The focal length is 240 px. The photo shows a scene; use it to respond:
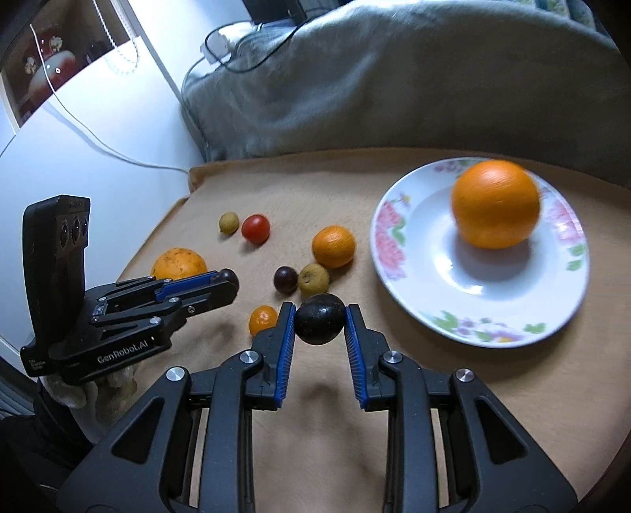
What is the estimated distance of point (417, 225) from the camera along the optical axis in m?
0.187

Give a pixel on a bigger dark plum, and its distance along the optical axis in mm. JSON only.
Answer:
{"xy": [319, 319], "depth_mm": 108}

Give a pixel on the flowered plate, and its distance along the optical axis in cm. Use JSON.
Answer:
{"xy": [398, 241], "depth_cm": 17.6}

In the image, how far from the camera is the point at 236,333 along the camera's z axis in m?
0.199

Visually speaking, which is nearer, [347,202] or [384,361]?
[384,361]

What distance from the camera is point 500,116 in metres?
0.161

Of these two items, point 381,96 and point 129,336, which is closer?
point 129,336

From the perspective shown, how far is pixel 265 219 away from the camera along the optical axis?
0.858 ft

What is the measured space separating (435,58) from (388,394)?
250mm

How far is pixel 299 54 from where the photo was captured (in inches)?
8.38

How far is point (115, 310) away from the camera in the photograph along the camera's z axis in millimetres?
139

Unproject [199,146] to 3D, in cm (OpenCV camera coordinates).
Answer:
(-25.0, -21.8, 44.1)

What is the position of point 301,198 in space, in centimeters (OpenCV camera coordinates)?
(-1.9, -6.2, 29.1)

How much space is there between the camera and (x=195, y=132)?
41.6cm

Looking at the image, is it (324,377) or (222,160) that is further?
(222,160)

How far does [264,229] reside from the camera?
0.258 metres

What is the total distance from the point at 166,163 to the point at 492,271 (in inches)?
20.92

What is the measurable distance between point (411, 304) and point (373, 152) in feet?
0.662

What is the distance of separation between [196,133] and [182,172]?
0.087 metres
